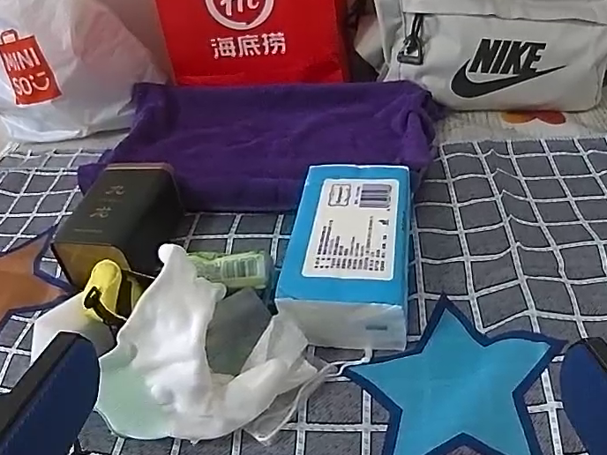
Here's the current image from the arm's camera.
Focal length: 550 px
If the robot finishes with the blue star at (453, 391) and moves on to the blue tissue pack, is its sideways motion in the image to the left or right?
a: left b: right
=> a
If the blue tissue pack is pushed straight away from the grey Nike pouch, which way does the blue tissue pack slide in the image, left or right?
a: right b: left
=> b
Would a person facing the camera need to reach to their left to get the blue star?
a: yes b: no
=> a
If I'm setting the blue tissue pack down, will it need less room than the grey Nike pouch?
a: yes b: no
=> a
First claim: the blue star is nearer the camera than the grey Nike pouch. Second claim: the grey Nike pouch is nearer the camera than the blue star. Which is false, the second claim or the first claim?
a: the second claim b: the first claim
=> a
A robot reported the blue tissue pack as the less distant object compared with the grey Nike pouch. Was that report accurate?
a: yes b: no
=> a
